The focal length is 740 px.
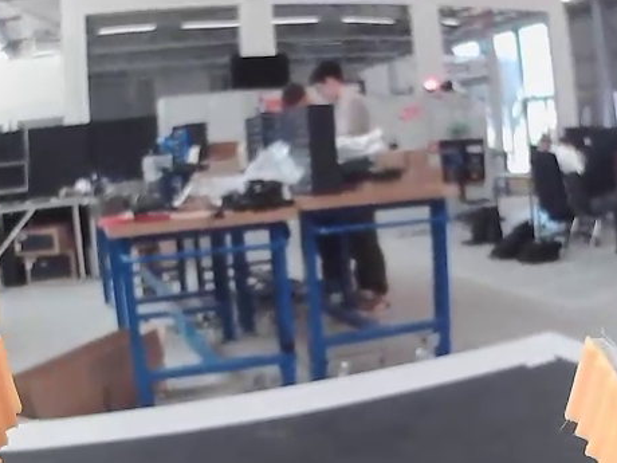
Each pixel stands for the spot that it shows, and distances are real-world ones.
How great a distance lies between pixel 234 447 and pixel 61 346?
12.348 ft

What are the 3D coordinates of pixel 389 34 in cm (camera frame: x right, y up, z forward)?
(79.3, 191.8, 696.9)

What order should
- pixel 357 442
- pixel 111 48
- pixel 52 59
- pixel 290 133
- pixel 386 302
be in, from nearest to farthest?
pixel 357 442 < pixel 290 133 < pixel 386 302 < pixel 111 48 < pixel 52 59

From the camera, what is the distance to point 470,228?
24.610 feet

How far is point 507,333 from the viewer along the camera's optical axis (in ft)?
13.393

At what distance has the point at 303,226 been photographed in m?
3.435

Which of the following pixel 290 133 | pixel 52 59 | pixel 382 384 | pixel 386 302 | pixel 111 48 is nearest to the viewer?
pixel 382 384

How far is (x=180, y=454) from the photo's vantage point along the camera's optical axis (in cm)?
93.0

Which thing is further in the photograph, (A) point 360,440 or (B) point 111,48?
(B) point 111,48

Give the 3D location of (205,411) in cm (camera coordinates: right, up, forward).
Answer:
(-15.6, -27.5, 109.9)

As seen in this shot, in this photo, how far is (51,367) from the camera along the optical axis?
9.548ft

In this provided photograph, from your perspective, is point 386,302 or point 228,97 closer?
point 386,302

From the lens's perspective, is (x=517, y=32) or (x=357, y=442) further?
(x=517, y=32)

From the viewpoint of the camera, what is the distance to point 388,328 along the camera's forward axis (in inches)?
142.55

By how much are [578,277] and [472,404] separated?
4.815 m

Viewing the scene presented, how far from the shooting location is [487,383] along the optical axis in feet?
3.695

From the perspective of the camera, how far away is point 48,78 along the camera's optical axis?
713.1 centimetres

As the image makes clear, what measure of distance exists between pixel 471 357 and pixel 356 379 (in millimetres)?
217

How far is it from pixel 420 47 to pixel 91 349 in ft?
16.307

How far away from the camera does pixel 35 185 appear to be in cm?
674.9

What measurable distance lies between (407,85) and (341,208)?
3.824m

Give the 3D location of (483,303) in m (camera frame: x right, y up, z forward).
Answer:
(1.188, -0.490, 4.898)

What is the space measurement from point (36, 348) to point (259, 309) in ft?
4.755
